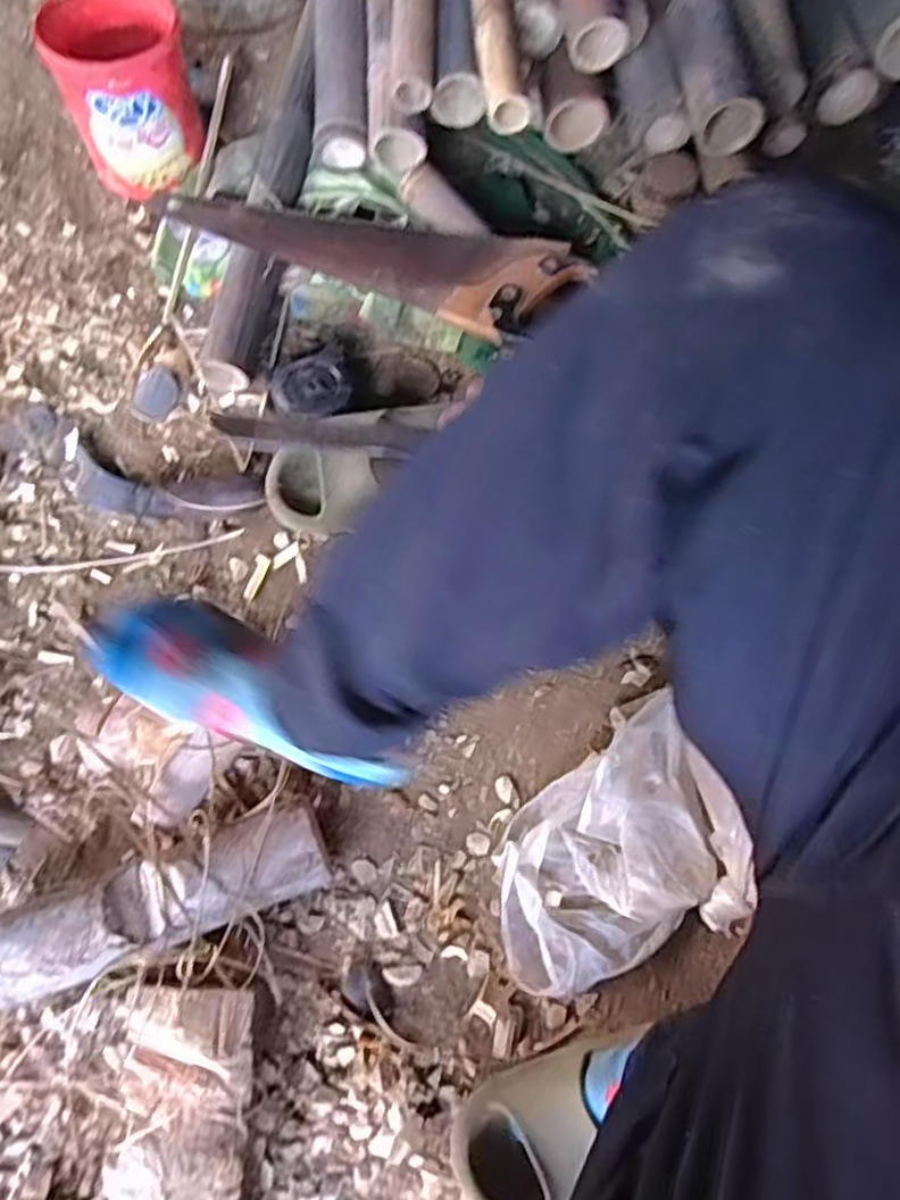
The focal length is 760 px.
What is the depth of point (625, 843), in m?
0.604
